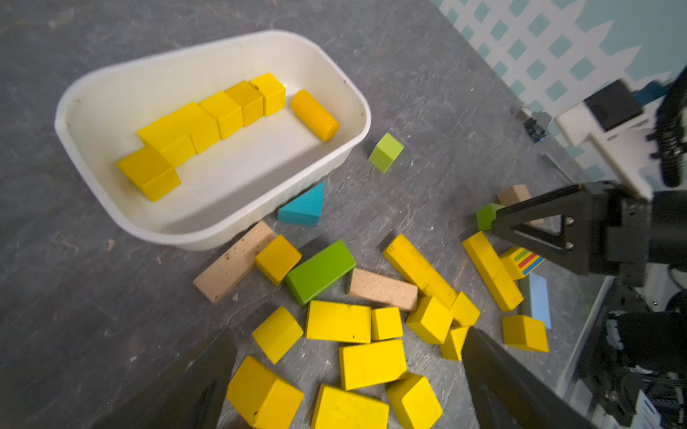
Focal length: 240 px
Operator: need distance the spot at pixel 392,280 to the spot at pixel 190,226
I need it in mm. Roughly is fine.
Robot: Roughly 203 millimeters
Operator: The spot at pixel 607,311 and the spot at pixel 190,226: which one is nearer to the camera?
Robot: The spot at pixel 190,226
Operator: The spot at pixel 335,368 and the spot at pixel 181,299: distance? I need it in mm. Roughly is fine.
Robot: Roughly 145 millimeters
